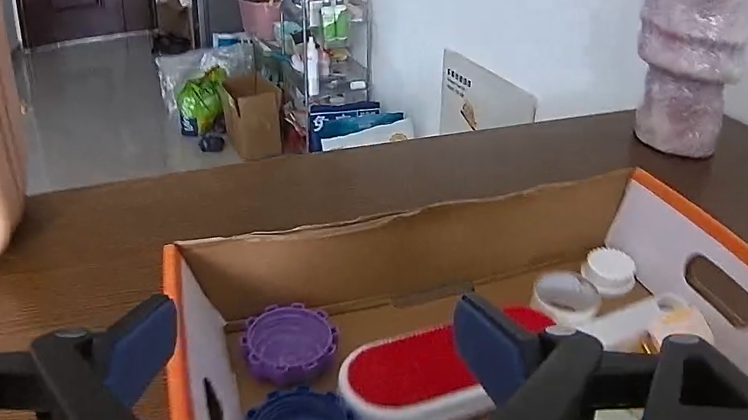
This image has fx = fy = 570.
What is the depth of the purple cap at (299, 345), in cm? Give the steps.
True span: about 5.4 cm
Edge pixels: (241, 351), (339, 341)
Span in the image = sqrt((339 - 241)^2 + (351 - 341)^2) = 99 px
Distance = focal length * true span / span in the image = 570 * 5.4 / 99 = 31.1 cm
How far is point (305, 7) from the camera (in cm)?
199.3
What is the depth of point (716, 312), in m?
0.29
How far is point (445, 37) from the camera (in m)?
1.54
